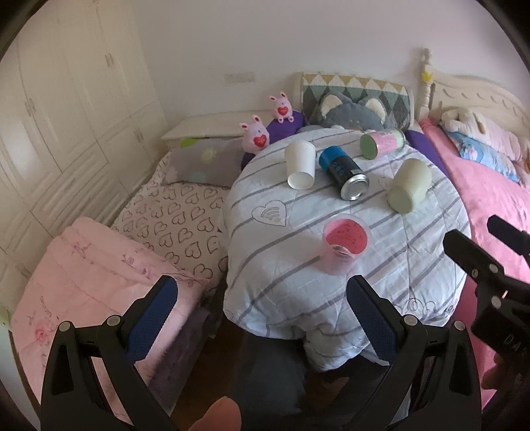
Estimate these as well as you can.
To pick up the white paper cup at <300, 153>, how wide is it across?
approximately 0.056 m
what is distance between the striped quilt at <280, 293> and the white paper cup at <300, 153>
approximately 0.265 m
